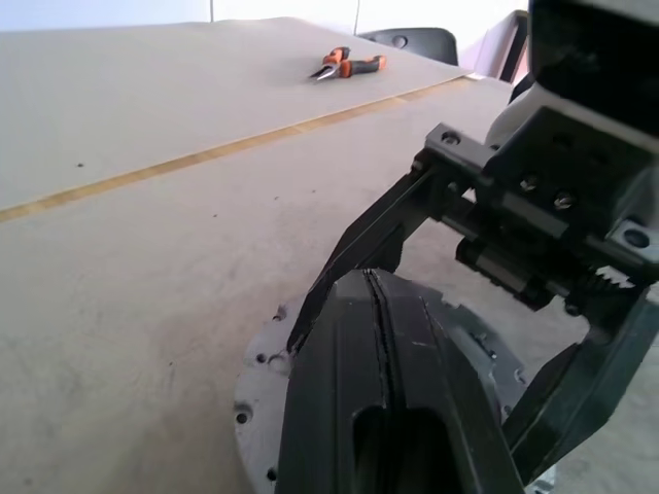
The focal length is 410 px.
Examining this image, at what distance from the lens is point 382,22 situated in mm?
940

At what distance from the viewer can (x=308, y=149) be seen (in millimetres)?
323

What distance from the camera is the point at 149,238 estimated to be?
8.39 inches

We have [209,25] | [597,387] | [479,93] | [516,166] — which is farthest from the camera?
[209,25]

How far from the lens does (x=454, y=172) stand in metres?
0.132

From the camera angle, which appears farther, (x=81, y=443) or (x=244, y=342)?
(x=244, y=342)

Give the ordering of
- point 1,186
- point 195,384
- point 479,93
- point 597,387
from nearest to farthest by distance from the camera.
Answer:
point 597,387
point 195,384
point 1,186
point 479,93

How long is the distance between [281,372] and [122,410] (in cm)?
6.0

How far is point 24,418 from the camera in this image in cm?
13.2

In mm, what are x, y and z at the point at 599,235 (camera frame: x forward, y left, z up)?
(110, -74, 4)

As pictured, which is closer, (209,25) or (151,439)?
(151,439)

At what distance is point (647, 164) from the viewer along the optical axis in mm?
102

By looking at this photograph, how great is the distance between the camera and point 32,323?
16.1cm

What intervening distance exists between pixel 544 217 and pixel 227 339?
125mm

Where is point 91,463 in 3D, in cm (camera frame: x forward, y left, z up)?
(12.4, 7.4, -6.7)

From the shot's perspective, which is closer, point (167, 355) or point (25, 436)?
point (25, 436)

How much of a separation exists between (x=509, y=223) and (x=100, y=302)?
0.166m

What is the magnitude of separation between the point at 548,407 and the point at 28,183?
0.283 meters

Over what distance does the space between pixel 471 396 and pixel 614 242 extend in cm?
7.7

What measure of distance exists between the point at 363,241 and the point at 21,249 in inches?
6.76

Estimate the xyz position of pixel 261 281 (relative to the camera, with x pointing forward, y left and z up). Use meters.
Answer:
(0.198, 0.033, -0.016)

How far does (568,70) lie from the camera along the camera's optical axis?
0.097 m

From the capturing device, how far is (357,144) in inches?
13.60
